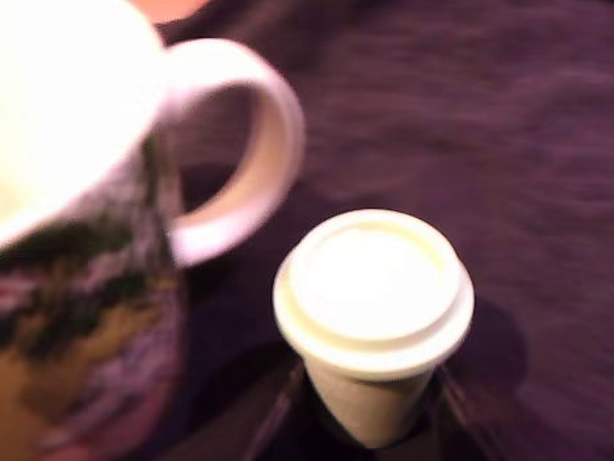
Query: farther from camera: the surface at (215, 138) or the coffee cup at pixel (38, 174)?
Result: the surface at (215, 138)
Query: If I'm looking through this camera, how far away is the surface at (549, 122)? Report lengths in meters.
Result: 0.215 meters
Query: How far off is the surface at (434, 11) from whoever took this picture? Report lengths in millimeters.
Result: 272 millimeters
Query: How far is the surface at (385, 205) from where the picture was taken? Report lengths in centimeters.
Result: 18.2 centimeters
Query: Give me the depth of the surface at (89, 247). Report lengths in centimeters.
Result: 8.2 centimeters
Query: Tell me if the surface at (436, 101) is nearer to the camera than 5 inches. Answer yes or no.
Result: no
